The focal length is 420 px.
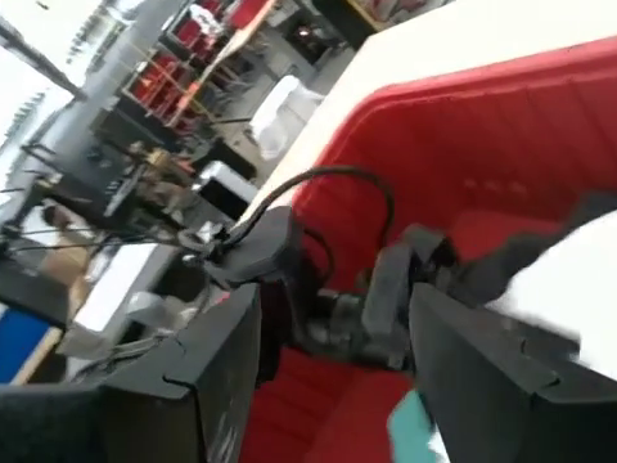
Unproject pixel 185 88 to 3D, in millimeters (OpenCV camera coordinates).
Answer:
(-1368, -1594, 4621)

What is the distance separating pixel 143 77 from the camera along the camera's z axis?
174.37 inches

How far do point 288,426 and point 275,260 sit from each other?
0.289 meters

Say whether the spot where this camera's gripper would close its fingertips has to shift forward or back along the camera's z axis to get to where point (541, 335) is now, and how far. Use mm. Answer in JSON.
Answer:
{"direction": "forward", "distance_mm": 113}

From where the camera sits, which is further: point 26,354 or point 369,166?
point 26,354

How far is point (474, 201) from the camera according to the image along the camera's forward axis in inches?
19.89

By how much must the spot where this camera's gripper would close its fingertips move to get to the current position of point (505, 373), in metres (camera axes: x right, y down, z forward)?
(0.026, 0.004, -0.039)

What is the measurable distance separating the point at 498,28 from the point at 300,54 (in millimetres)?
3996

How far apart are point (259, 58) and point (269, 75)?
0.214m

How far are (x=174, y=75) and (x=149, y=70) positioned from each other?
257 mm

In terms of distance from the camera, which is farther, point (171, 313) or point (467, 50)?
point (467, 50)

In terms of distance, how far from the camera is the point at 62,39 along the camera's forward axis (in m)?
4.085

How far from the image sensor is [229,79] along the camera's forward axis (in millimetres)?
4734

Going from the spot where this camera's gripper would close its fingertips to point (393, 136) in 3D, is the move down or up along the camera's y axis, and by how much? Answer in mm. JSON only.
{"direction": "up", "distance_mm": 127}

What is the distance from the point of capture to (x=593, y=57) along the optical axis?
0.256 m

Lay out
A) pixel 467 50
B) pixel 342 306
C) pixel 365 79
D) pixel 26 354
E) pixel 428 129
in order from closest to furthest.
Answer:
pixel 342 306, pixel 428 129, pixel 467 50, pixel 365 79, pixel 26 354

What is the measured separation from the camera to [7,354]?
2001 millimetres

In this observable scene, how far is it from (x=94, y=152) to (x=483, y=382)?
4113 mm

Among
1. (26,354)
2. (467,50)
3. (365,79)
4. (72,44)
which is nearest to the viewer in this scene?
(467,50)

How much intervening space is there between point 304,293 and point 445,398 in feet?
0.688

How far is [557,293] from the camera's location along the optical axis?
251 mm

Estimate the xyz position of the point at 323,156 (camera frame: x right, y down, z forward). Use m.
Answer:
(0.017, -0.090, 0.503)

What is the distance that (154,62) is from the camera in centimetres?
448.0

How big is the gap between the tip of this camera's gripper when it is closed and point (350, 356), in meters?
0.200

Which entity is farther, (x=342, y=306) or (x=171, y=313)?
(x=171, y=313)

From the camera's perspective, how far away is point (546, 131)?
32.9cm

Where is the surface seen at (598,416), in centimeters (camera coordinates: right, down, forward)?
(3.6, 2.3, 5.2)
